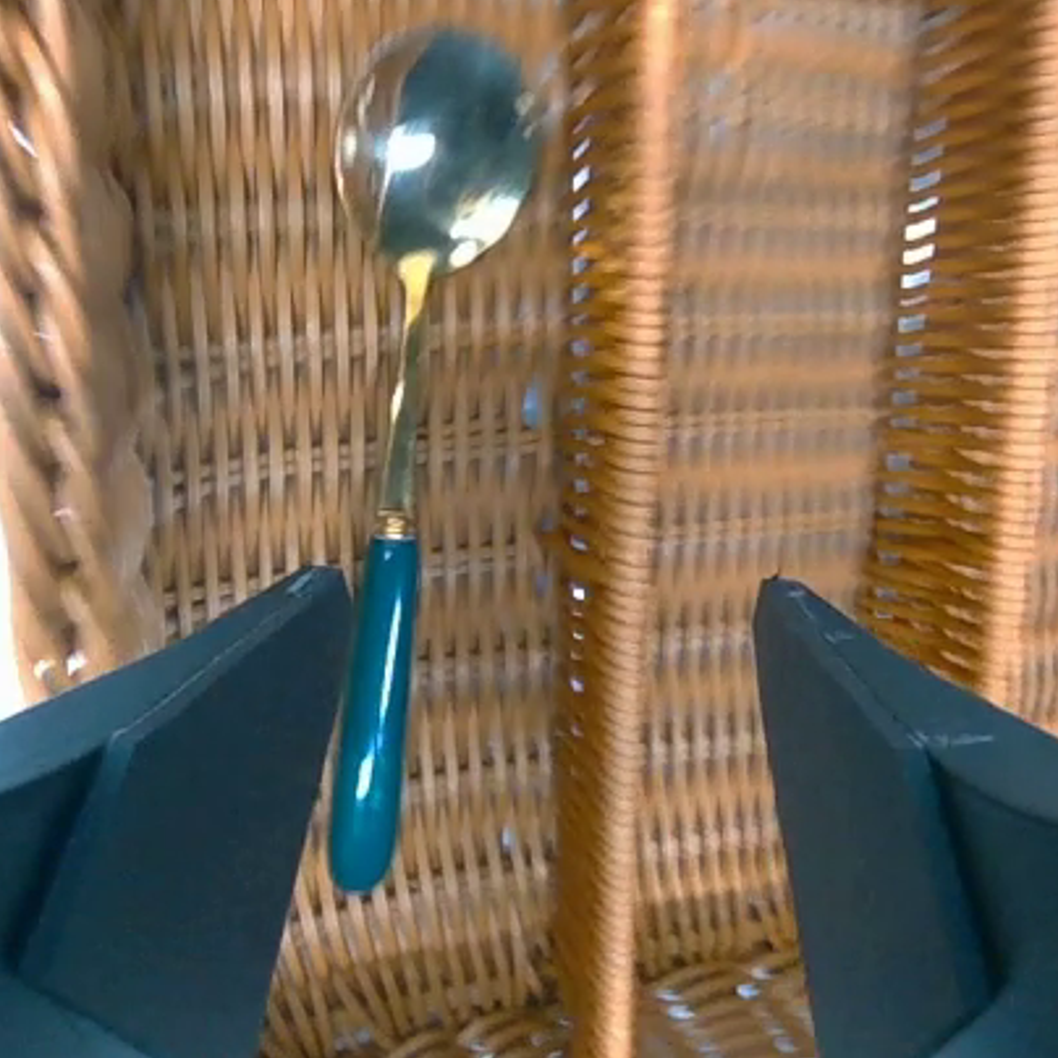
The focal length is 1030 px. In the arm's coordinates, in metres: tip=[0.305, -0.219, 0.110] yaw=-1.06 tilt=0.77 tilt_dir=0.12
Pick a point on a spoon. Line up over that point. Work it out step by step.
Spoon: at (436, 145)
Where the gripper would land: (425, 489)
Offset right in the image ≈ -0.002 m
Offset up in the image ≈ 0.070 m
Image right, in the arm's axes = (cos(yaw), sin(yaw)) = (cos(-1.06), sin(-1.06)) = (0.489, -0.872)
Image up, in the arm's axes = (-sin(yaw), cos(yaw)) = (0.872, 0.489)
Move = offset right * image right + offset up * image up = -0.002 * (0.489, -0.872) + 0.070 * (0.872, 0.489) = (0.060, 0.036) m
Target = tip + move = (0.305, -0.219) + (0.060, 0.036) = (0.365, -0.183) m
Length of the move = sqrt(0.060^2 + 0.036^2) = 0.070 m
Lined up before the move (within 0.02 m)? 0.070 >= 0.02, so no
